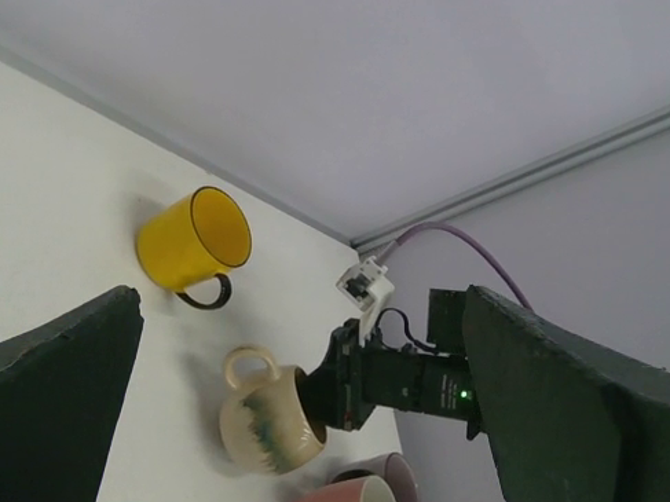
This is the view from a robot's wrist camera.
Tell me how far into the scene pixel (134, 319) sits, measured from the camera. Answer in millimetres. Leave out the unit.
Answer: 141
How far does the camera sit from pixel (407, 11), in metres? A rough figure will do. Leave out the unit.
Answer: 0.57
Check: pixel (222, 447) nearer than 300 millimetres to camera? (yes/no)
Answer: No.
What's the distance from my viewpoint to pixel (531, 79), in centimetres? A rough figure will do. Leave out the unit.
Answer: 72
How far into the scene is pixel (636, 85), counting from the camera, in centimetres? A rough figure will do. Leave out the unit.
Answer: 77
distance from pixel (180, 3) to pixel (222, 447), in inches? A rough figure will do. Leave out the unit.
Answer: 17
